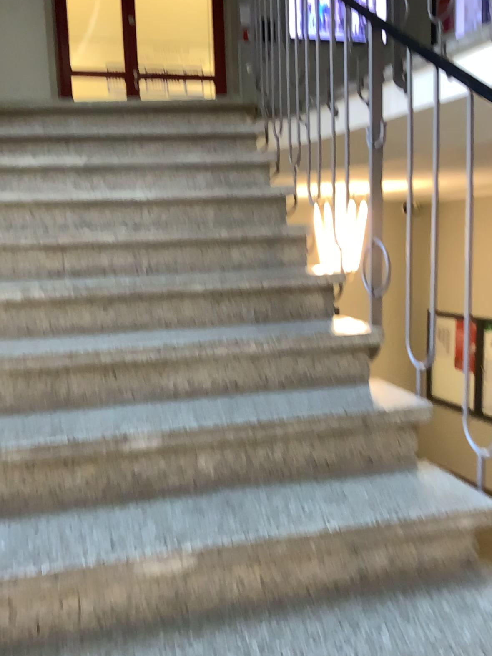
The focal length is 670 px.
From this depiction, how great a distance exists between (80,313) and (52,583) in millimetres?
1023

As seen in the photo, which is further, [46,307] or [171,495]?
[46,307]

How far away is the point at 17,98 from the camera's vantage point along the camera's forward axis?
3506 millimetres

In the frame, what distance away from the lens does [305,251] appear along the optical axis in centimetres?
243

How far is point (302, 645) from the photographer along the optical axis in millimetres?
1276

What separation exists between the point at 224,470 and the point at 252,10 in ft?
9.34

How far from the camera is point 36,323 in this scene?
2166 mm

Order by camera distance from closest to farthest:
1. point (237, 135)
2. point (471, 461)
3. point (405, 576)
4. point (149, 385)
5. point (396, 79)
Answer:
point (405, 576) → point (471, 461) → point (149, 385) → point (396, 79) → point (237, 135)

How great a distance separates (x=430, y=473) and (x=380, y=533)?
30 centimetres

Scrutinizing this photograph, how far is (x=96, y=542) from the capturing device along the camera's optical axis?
1384mm

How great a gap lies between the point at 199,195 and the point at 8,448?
154 centimetres

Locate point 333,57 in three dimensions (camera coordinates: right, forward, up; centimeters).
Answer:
(41, 318, 127)

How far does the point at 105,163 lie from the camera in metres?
3.02

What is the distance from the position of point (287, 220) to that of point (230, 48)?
1739 mm

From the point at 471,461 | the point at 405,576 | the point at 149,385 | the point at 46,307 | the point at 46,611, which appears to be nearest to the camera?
the point at 46,611

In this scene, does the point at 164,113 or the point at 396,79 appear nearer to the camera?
the point at 396,79

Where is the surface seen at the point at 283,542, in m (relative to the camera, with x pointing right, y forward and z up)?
(0.08, 1.45, -0.47)

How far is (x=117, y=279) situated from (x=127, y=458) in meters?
0.75

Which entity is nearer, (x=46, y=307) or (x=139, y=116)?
(x=46, y=307)

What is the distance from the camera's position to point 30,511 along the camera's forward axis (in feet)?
5.10

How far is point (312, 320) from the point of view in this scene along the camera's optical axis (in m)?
2.24

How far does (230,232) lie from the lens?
2.54 m

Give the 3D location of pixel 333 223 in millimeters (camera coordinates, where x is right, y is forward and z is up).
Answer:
(305, 2345, 363)
